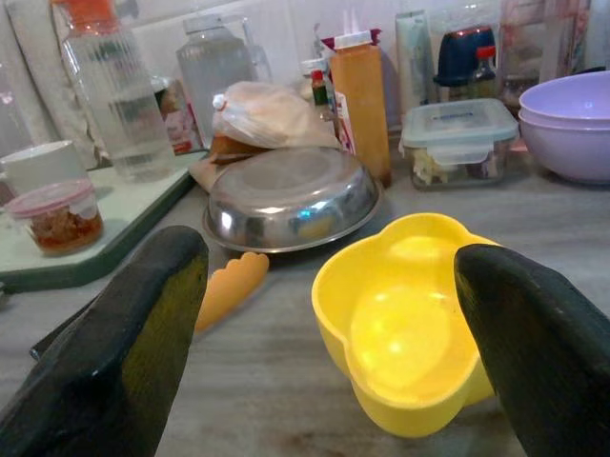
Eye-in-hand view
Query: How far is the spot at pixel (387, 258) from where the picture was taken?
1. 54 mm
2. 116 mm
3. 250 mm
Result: 3
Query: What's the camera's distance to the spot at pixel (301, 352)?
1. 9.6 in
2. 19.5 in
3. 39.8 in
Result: 1
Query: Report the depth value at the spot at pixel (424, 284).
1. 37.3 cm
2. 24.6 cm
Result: 2
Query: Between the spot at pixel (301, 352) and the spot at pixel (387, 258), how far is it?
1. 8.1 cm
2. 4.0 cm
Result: 1
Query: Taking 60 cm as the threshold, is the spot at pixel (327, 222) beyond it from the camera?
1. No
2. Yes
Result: 1
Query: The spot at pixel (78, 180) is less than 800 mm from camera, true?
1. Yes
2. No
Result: 1
